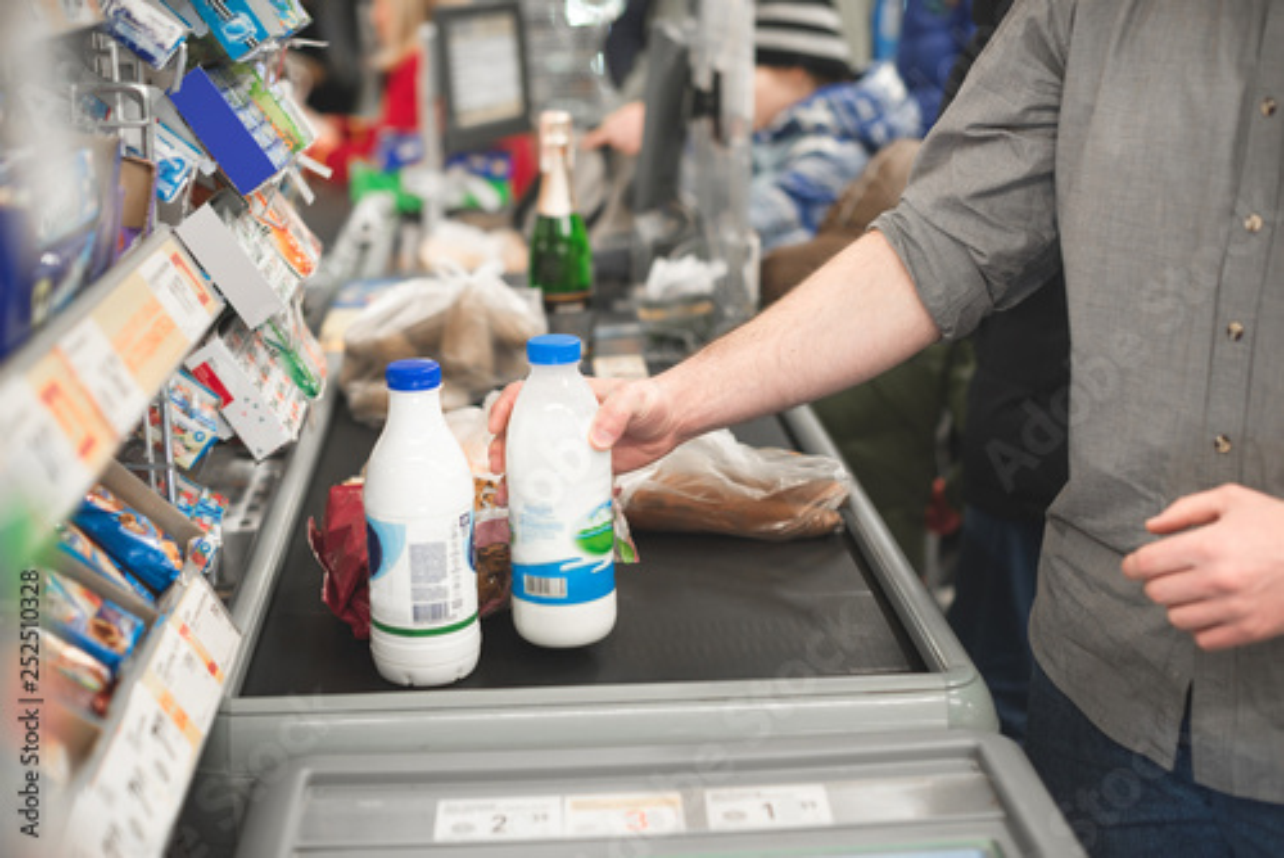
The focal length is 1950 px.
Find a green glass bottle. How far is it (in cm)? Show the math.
Position in the image: (561, 235)
Endpoints: (550, 111), (586, 348)
Size in pixels = sqrt((586 - 550)^2 + (348 - 111)^2) = 240 px
Real size: about 29.1 cm
Distance from the camera = focal length * real size / size in pixels = 1950 * 29.1 / 240 = 236.4 cm
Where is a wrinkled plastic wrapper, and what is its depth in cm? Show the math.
Position in the image: (738, 491)
Endpoints: (620, 489), (851, 491)
Size in pixels = sqrt((851 - 620)^2 + (491 - 489)^2) = 231 px
Real size: about 21.0 cm
Distance from the camera = focal length * real size / size in pixels = 1950 * 21.0 / 231 = 177.3 cm
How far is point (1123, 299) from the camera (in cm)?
159.8
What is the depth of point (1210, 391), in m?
1.55
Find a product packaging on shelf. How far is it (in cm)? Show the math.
Position in the image: (250, 386)
Endpoints: (216, 332), (286, 443)
Size in pixels = sqrt((286 - 216)^2 + (443 - 332)^2) = 131 px
Real size: about 10.9 cm
Distance from the camera = focal length * real size / size in pixels = 1950 * 10.9 / 131 = 162.3 cm
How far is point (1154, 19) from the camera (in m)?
1.57
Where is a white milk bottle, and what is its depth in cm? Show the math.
Position in the image: (419, 538)
Endpoints: (412, 360), (427, 684)
Size in pixels = sqrt((427 - 412)^2 + (684 - 360)^2) = 324 px
Real size: about 24.0 cm
Distance from the camera = focal length * real size / size in pixels = 1950 * 24.0 / 324 = 144.4 cm
